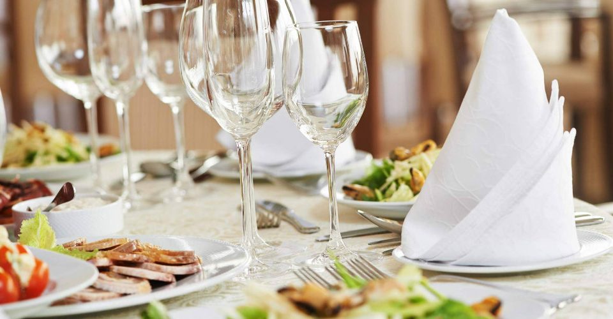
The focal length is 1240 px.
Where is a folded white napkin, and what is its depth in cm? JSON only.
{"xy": [499, 168], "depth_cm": 106.2}
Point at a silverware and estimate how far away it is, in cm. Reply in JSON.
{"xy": [536, 295], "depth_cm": 92.3}
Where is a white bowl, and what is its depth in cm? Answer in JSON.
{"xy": [76, 217], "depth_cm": 123.1}
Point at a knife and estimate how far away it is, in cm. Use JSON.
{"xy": [355, 233], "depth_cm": 121.8}
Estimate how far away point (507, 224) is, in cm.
102.1
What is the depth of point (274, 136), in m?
1.607
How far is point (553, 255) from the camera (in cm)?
102.7
